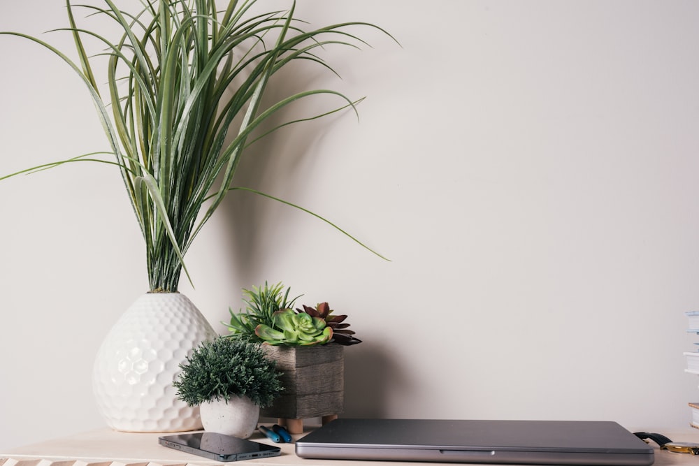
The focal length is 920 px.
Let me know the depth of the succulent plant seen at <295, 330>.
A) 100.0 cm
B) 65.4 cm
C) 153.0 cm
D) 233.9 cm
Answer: A
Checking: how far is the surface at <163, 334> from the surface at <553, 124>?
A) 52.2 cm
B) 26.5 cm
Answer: A
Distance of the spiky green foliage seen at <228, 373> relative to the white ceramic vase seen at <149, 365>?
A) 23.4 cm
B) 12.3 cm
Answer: B
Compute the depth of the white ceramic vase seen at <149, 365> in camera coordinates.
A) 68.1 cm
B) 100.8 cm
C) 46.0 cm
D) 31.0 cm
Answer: B
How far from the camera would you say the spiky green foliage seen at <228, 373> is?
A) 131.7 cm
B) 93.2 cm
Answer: B
